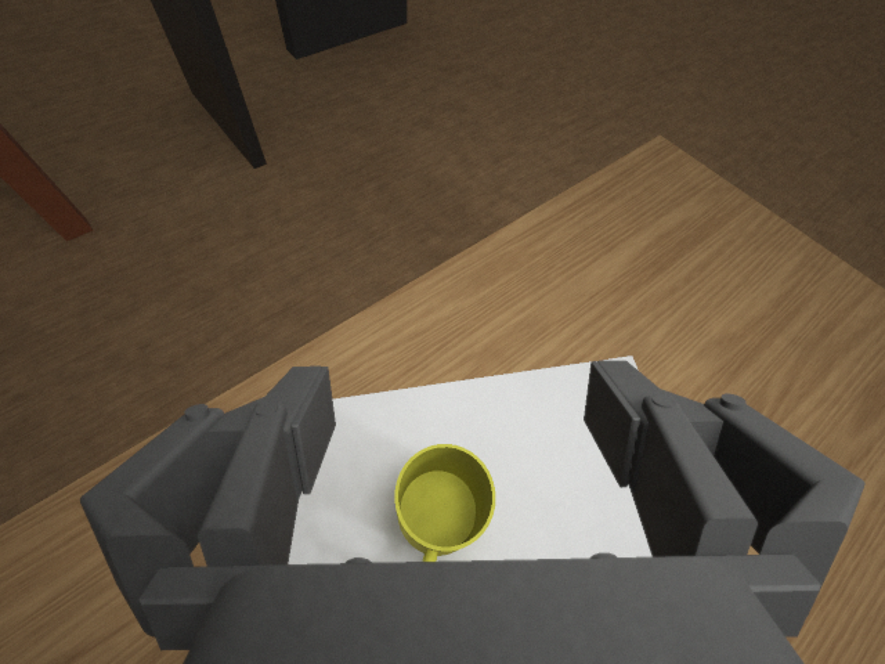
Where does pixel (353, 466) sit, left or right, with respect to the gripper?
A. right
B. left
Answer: B
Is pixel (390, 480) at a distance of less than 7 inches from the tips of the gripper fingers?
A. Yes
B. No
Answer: B
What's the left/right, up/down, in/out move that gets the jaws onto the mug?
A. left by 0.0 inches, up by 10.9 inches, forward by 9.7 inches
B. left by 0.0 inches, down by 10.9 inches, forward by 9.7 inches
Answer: B
